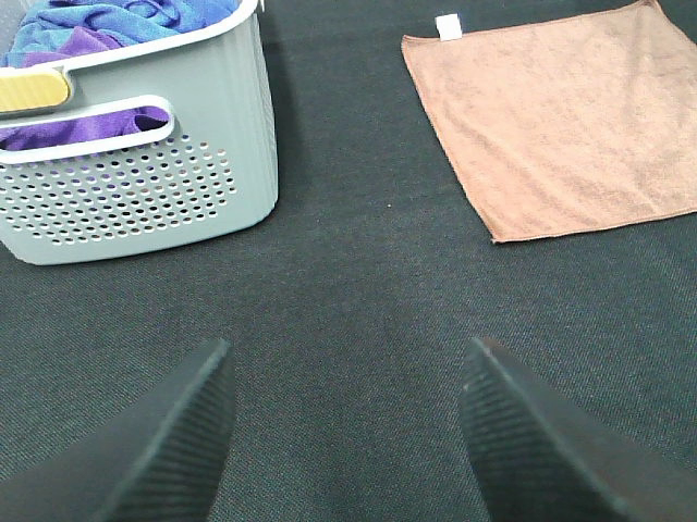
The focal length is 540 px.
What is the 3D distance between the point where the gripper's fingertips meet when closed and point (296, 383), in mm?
264

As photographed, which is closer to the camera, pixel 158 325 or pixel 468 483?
pixel 468 483

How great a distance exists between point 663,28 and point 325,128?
1.403 feet

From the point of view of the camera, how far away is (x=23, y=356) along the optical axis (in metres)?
0.39

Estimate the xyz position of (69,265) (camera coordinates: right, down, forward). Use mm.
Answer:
(-227, 24, 444)

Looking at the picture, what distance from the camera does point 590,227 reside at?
456 mm

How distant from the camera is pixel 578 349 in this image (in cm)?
38.2

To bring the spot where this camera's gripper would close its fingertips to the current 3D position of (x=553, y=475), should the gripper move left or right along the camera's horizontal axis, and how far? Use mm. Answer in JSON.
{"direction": "right", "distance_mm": 30}

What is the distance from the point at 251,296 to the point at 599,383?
0.26m

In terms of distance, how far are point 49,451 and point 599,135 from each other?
532 mm

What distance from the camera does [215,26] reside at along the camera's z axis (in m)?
0.32

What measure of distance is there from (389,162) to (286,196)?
104mm

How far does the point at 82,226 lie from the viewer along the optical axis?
40.5 cm

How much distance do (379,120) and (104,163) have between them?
28.4 centimetres

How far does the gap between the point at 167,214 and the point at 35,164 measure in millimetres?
94

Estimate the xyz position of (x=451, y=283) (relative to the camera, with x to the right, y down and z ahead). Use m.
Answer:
(0.082, 0.036, 0.422)

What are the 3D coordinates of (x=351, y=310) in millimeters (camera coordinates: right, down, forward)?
(4, 56, 409)

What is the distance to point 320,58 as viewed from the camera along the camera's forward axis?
63.1cm

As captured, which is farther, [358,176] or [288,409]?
[358,176]

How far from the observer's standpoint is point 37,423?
36.1 cm

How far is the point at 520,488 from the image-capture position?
0.09 metres

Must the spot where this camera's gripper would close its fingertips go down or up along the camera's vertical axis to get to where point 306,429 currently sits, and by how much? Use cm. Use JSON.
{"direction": "down", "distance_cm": 9.4}

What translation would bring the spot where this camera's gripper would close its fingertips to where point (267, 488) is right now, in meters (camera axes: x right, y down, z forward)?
(-0.048, 0.122, 0.209)

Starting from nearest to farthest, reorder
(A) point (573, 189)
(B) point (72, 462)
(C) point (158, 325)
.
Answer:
(B) point (72, 462)
(C) point (158, 325)
(A) point (573, 189)

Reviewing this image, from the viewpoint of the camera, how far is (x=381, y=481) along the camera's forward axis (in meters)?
0.33

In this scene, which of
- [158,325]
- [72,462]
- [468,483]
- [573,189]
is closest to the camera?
[72,462]

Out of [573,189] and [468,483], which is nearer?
[468,483]
